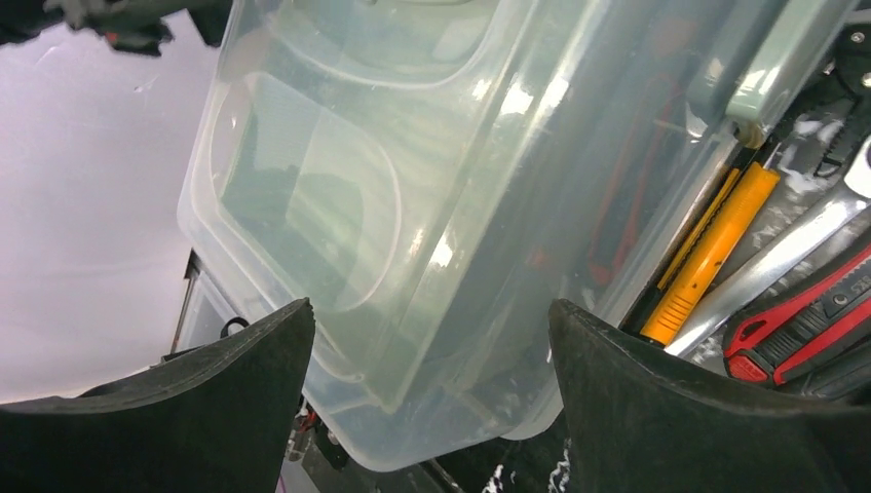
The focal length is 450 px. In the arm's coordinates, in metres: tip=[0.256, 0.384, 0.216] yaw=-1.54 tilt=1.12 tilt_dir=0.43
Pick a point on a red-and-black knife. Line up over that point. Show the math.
Red-and-black knife: pixel (800, 329)
Where the gripper would land: (607, 298)
Offset right in the image ≈ 0.103 m
Offset up in the image ≈ -0.018 m
Image right, in the arm's axes = (cos(yaw), sin(yaw)) = (cos(-1.54), sin(-1.54)) = (0.031, -1.000)
Image up, in the arm's axes = (-sin(yaw), cos(yaw)) = (1.000, 0.031)
Move = offset right * image right + offset up * image up = 0.103 * (0.031, -1.000) + (-0.018) * (1.000, 0.031) = (-0.015, -0.104) m
Target = tip + move = (0.256, 0.384) + (-0.015, -0.104) = (0.241, 0.280) m
Distance to move = sqrt((-0.015)^2 + (-0.104)^2) = 0.105 m
Already lined up (within 0.02 m)? 0.105 >= 0.02, so no
